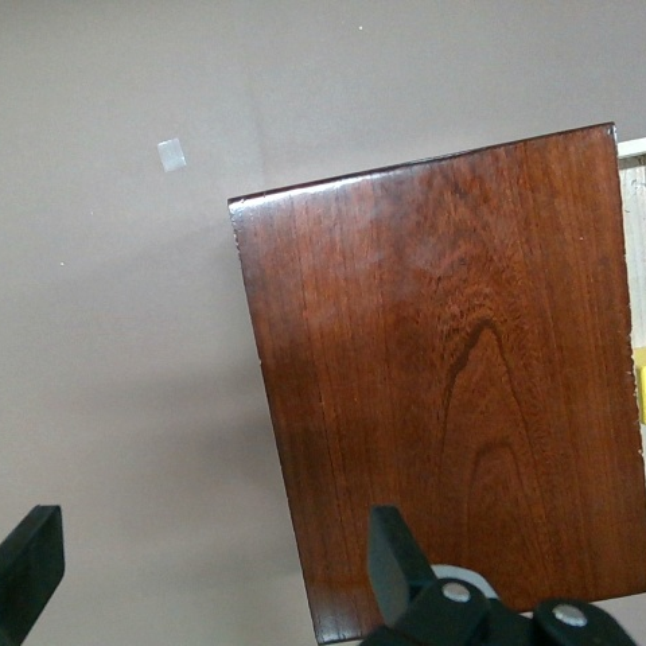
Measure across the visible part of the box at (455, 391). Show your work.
Real span ~ 25.2 cm
Edges: (273, 428), (630, 356)
Apparent span = sqrt((630 - 273)**2 + (428 - 356)**2) = 364 px
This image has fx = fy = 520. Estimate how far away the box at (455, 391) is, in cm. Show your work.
Depth = focal length * real span / apparent span = 520 * 25.2 / 364 = 36.0 cm
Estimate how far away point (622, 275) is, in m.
0.35
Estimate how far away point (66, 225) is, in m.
0.56
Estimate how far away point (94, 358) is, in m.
0.58
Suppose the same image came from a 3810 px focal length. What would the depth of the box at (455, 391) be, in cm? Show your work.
Depth = focal length * real span / apparent span = 3810 * 25.2 / 364 = 263.8 cm
